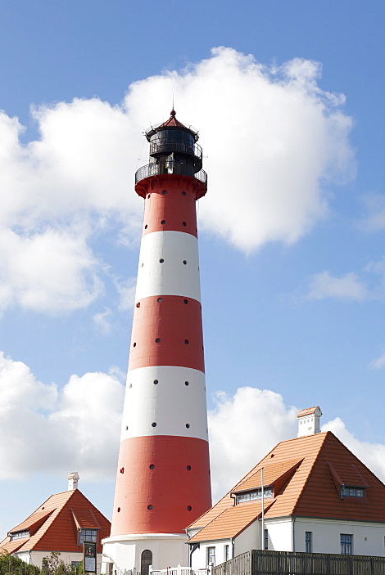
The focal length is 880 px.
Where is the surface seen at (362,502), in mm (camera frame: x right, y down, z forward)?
(8200, 10397, 41883)

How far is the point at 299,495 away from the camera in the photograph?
40.2 metres

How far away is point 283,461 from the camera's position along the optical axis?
149 feet

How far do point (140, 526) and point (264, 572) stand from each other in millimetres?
11340

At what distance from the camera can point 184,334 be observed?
48363mm

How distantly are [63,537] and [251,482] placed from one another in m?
15.6

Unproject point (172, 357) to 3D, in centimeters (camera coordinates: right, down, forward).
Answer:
(-109, 378, 4766)

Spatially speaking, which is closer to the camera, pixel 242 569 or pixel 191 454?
pixel 242 569

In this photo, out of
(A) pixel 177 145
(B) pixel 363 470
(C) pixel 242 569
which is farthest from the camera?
(A) pixel 177 145

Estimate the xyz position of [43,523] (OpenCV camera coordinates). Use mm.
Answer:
(-9636, 15295, 56897)

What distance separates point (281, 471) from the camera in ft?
144

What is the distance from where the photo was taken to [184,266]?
49.9m

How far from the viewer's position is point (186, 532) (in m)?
45.4

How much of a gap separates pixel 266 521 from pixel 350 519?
3913 millimetres

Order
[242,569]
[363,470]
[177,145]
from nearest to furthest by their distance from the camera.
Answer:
[242,569]
[363,470]
[177,145]

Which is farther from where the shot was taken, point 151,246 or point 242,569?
point 151,246

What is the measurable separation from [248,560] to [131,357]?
15924mm

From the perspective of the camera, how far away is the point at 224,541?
41.3m

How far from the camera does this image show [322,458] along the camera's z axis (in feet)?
141

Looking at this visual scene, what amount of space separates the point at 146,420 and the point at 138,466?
2.44 m

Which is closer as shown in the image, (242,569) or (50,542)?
(242,569)

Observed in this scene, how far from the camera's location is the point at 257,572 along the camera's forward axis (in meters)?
35.9

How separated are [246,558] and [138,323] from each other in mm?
16712
